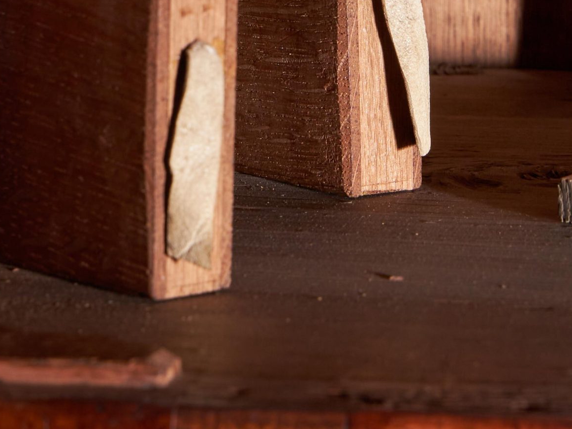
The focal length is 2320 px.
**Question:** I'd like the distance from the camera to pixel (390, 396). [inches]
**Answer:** around 14.0in

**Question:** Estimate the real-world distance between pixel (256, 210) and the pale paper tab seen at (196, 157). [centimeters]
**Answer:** around 4.4cm

